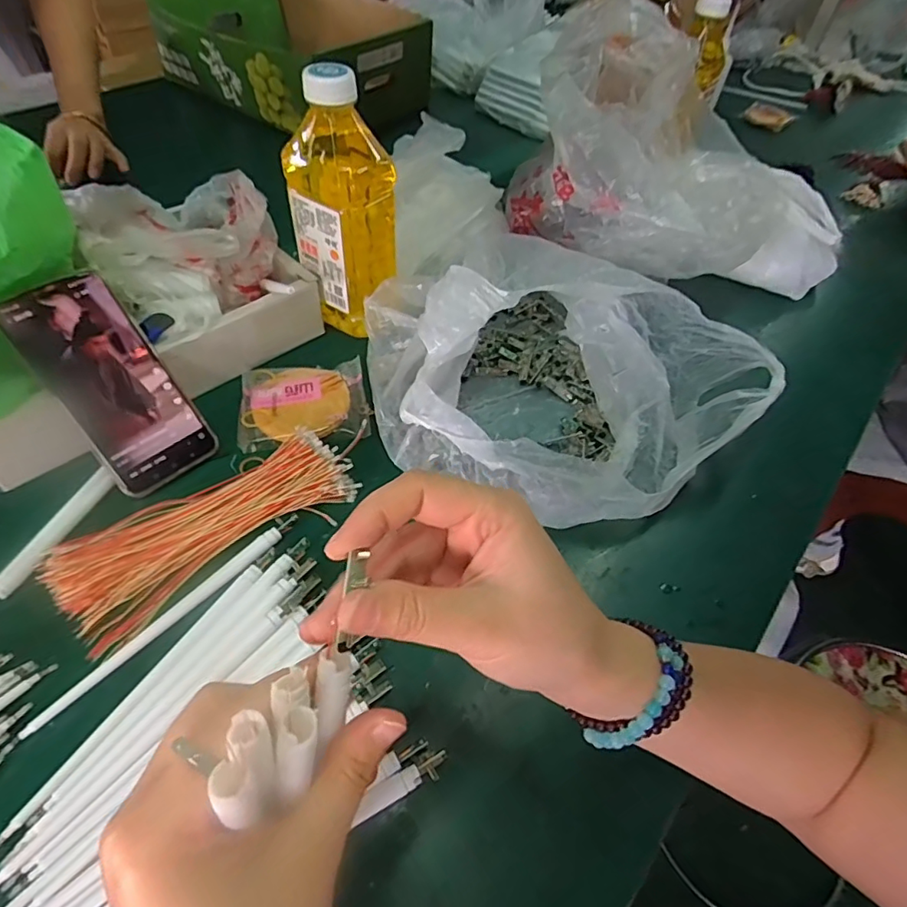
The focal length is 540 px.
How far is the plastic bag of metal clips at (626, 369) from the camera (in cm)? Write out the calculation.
Endpoints: (367, 300), (728, 443)
Physical size ≈ 33.6 cm
Size in pixels = sqrt((728 - 367)^2 + (443 - 300)^2) = 388 px
Depth = focal length * physical size / size in pixels = 540 * 33.6 / 388 = 46.8 cm
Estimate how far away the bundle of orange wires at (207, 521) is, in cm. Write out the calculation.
Endpoints: (62, 612), (327, 446)
Physical size ≈ 22.8 cm
Size in pixels = sqrt((327 - 62)^2 + (612 - 446)^2) = 313 px
Depth = focal length * physical size / size in pixels = 540 * 22.8 / 313 = 39.3 cm
